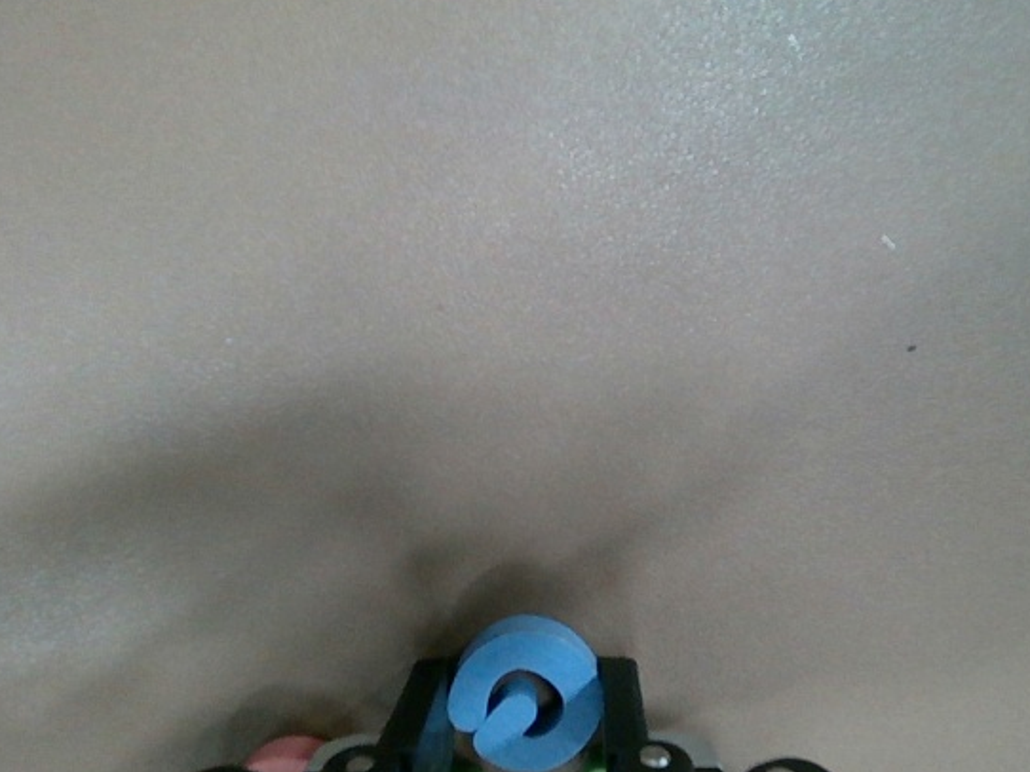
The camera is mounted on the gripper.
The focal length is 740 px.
Operator: Would the pink letter located at <287, 753> get closer to the centre if the camera's view shifted left?
a: yes
b: no
Robot: a
Operator: If you had to point to where the pink letter located at <287, 753> is, would you point left or right of centre?
a: right
b: left
Robot: b
